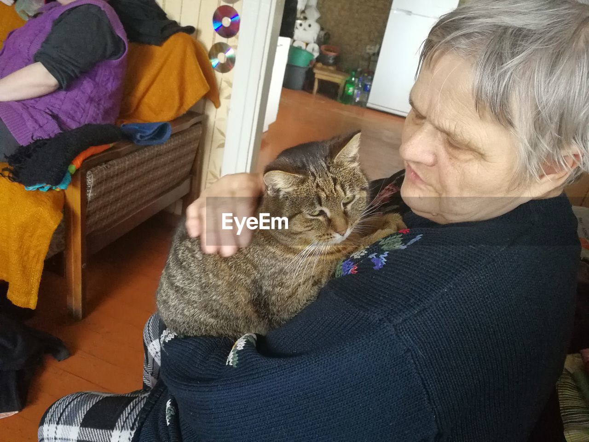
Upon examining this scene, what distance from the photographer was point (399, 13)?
4.55m

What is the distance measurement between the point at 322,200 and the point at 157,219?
175 centimetres

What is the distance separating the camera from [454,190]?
0.68 m

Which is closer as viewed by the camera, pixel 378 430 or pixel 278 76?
pixel 378 430

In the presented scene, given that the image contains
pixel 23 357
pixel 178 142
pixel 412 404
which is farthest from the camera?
pixel 178 142

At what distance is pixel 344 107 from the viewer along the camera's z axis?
4953 mm

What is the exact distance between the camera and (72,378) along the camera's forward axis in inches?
59.4

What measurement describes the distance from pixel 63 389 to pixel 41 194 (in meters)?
0.70

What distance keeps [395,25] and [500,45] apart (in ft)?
15.2

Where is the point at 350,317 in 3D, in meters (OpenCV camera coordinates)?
(0.08, 0.14, 0.59)

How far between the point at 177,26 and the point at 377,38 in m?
3.50

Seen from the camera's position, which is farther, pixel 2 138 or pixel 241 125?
pixel 241 125

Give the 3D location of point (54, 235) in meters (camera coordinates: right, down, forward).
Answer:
(-0.94, 0.05, 1.62)

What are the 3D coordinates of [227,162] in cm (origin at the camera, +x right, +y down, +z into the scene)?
(-37, -32, 228)

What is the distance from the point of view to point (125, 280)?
2.00 m

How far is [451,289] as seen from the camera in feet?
1.84

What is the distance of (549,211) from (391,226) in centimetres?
30

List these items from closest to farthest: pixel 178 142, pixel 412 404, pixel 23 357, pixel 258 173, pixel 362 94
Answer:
pixel 412 404 < pixel 258 173 < pixel 23 357 < pixel 178 142 < pixel 362 94

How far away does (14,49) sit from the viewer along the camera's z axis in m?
1.63

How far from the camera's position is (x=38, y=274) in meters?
1.52

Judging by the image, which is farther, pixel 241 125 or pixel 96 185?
pixel 241 125

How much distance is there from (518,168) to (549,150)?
0.05 metres

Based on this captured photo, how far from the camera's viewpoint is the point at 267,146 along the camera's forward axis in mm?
3309
